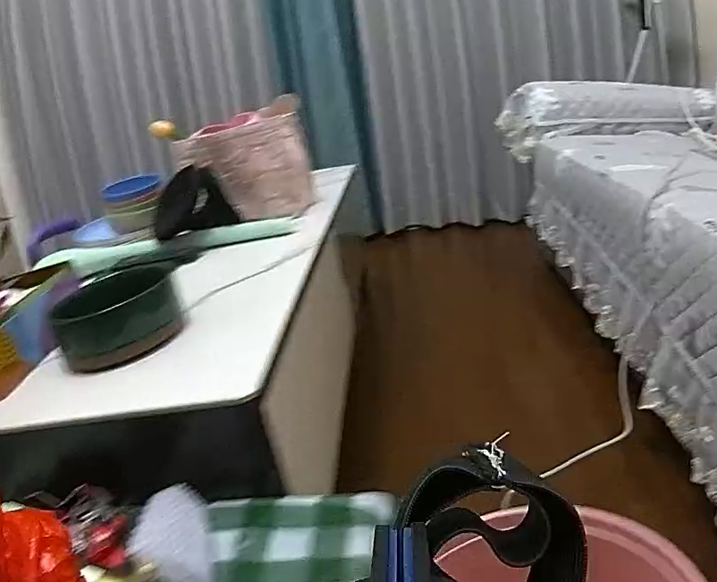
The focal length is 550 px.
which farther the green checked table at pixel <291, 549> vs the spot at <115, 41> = The spot at <115, 41>.
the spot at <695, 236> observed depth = 0.7 m.
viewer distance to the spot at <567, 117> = 1.6 m.
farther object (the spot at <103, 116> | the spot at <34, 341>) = The spot at <103, 116>.
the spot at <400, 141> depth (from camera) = 2.2 m.
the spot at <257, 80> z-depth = 2.1 m.
